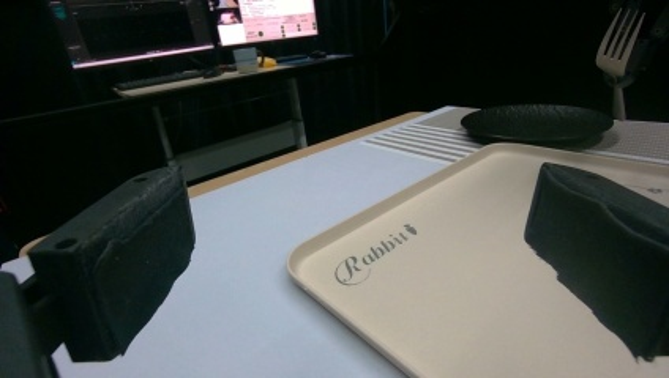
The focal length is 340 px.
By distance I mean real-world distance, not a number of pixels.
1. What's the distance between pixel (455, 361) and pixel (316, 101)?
2151 mm
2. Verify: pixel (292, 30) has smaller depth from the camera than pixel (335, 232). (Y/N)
N
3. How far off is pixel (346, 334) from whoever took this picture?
232 mm
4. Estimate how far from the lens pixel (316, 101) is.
2235 mm
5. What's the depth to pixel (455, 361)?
202 mm
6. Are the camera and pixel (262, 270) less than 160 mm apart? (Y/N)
N
